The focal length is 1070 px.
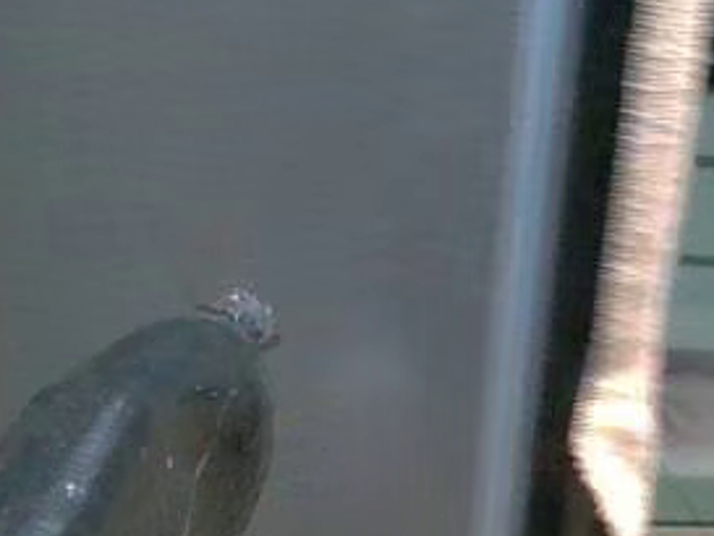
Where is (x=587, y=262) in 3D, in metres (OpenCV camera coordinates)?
(0.049, -0.001, 0.218)

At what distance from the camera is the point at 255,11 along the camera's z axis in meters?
0.197

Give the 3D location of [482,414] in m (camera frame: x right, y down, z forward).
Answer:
(0.028, 0.032, 0.227)

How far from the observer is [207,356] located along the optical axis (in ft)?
0.287

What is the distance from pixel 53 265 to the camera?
0.689 ft

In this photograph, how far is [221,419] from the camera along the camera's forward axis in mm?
85

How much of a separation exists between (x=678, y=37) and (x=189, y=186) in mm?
101

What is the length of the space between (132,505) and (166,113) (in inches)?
5.44

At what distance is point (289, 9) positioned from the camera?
197 millimetres

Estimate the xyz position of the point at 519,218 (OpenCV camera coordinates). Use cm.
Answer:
(3.4, -1.0, 21.3)

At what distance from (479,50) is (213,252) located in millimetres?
65

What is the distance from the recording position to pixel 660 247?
0.722 feet

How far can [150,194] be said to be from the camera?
0.207 metres

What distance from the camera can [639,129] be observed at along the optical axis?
0.211 meters

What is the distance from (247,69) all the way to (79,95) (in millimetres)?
30

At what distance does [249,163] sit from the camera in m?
0.206
